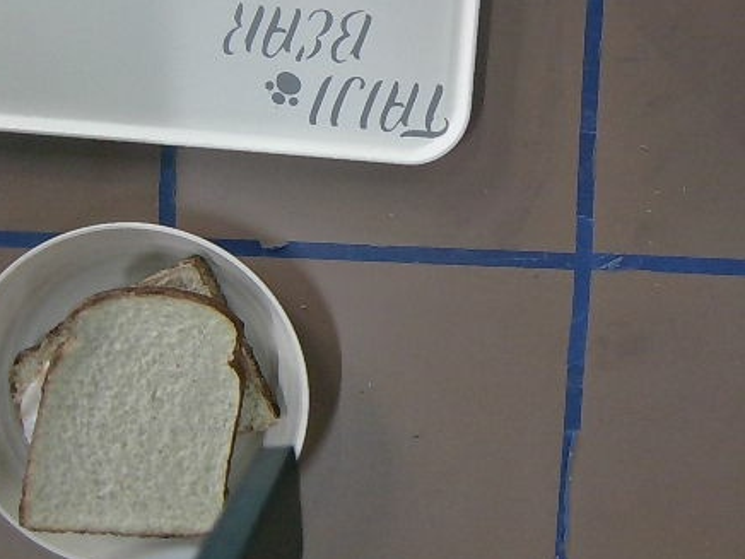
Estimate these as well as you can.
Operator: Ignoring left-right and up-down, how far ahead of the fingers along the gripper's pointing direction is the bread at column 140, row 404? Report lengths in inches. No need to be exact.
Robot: 10 in
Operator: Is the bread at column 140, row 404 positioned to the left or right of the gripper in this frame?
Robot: left
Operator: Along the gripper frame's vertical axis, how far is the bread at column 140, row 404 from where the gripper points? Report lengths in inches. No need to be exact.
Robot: down by 4 in
